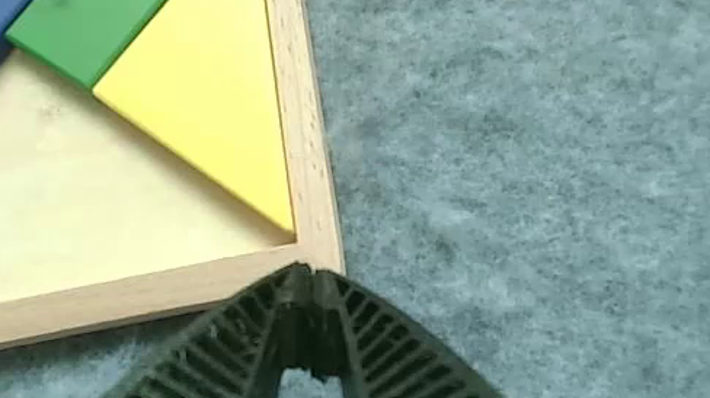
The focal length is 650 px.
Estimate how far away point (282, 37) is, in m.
0.169
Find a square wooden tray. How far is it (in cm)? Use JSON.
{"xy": [34, 222], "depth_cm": 16.9}
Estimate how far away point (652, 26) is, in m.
0.164
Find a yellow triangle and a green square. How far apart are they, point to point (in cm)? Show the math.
Yellow triangle: at (191, 79), depth ≈ 16.8 cm
Green square: at (98, 2), depth ≈ 18.0 cm
Offset in the image plane ≈ 3.6 cm
Depth offset = 18.0 − 16.8 = 1.2 cm
Distance = √(offset in the image plane² + depth offset²) = √(3.6² + 1.2²) = 3.8 cm
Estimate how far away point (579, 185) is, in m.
0.154
